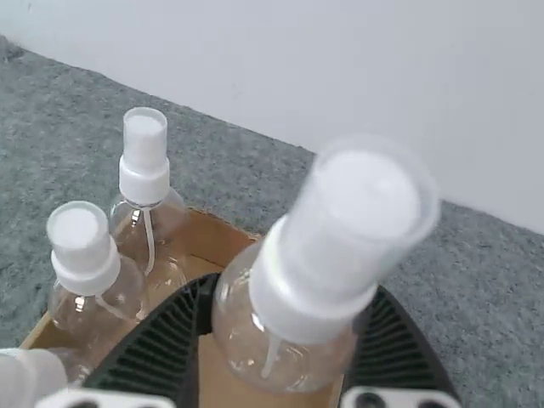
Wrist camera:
- the spot at (16, 66) or the spot at (441, 315) nearer camera: The spot at (441, 315).
- closer one (the spot at (256, 32), the spot at (38, 274)): The spot at (38, 274).
- distance camera to the spot at (107, 147): 40.4cm.
